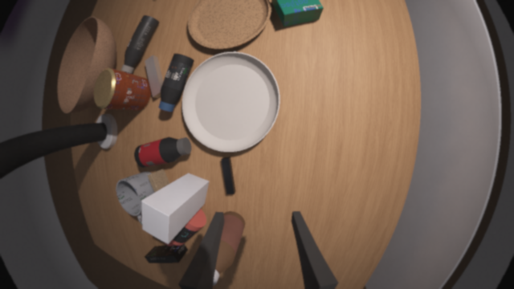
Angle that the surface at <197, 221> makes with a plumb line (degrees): 0°
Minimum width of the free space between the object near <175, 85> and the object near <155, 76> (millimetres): 6mm
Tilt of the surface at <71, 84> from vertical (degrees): 19°
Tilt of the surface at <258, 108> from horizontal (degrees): 0°
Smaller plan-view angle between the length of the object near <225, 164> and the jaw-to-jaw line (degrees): 84°
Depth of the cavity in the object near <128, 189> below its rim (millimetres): 72mm
